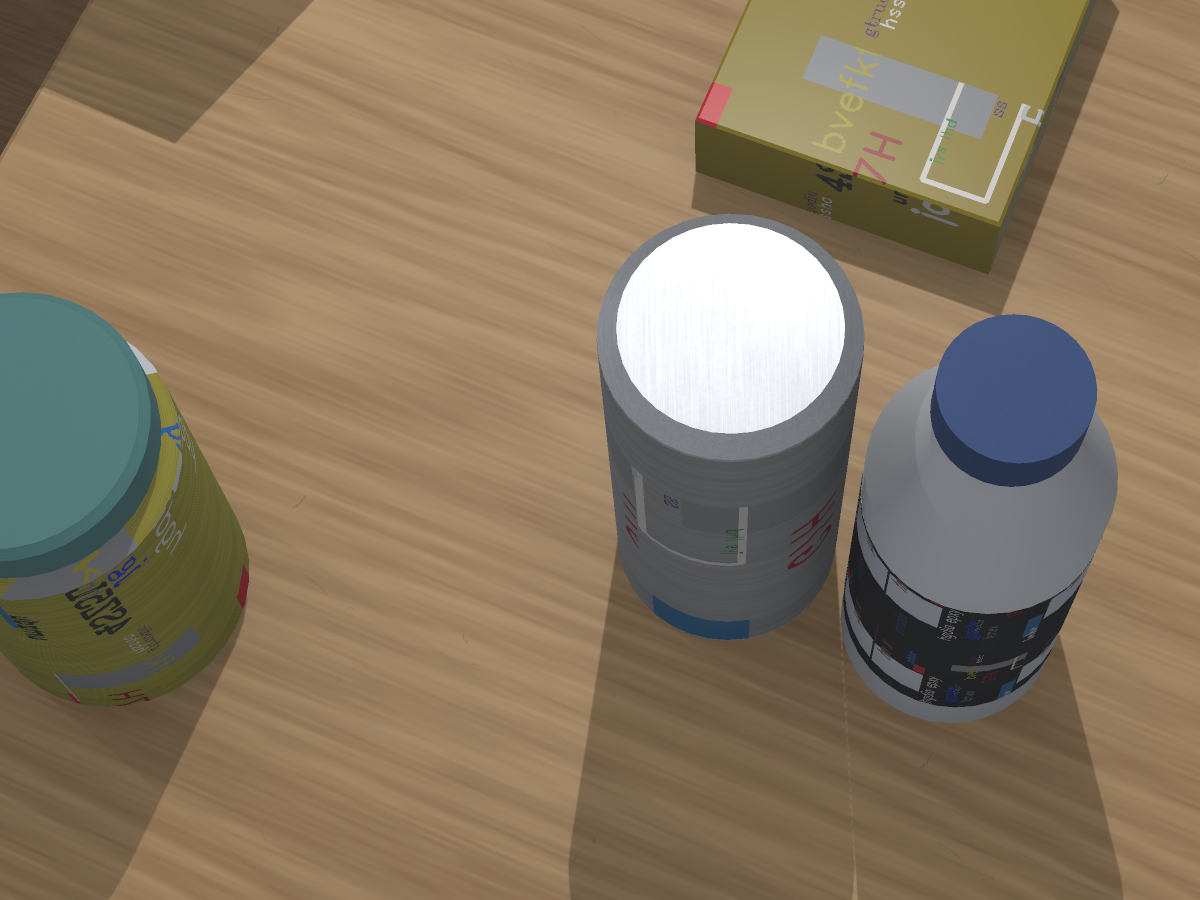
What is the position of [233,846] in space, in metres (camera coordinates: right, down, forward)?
(-0.087, 0.094, 0.610)

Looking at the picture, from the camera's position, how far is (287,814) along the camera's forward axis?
612 millimetres

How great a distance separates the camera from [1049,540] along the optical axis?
1.659 ft

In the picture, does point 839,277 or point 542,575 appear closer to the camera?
point 839,277

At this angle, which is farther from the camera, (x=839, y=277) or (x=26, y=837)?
(x=26, y=837)

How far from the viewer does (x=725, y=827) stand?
0.606 metres

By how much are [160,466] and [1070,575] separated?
0.624ft

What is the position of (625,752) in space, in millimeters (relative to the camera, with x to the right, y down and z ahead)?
(6, 72, 614)

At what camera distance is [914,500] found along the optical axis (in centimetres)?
50.8

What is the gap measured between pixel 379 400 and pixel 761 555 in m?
0.132

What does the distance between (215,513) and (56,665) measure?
50 mm

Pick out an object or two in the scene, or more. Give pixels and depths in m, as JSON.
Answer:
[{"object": "bottle", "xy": [977, 521], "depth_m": 0.500}]

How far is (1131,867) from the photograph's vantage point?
599mm

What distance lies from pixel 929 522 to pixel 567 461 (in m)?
0.152

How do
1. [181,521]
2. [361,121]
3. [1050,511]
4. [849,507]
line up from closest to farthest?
[1050,511]
[181,521]
[849,507]
[361,121]

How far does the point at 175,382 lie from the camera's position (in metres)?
0.652

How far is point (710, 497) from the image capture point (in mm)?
521

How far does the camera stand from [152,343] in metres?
0.656
